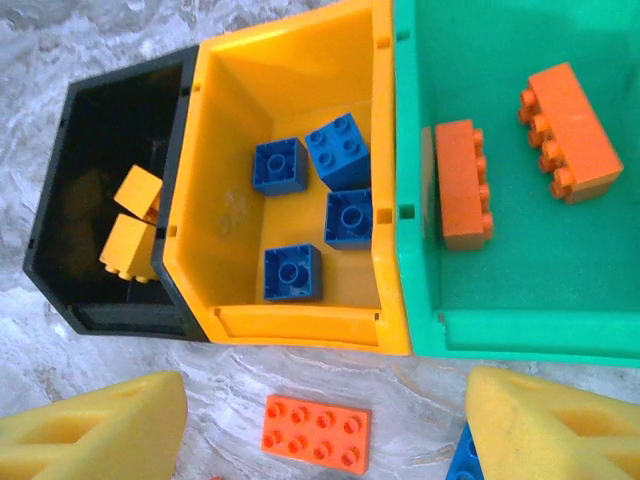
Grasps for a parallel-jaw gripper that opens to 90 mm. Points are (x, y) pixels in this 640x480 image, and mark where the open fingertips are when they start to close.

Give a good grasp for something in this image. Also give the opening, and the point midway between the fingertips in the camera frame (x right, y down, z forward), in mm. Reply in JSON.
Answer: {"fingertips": [[513, 160], [608, 127]], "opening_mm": 48, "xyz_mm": [128, -51, 208]}

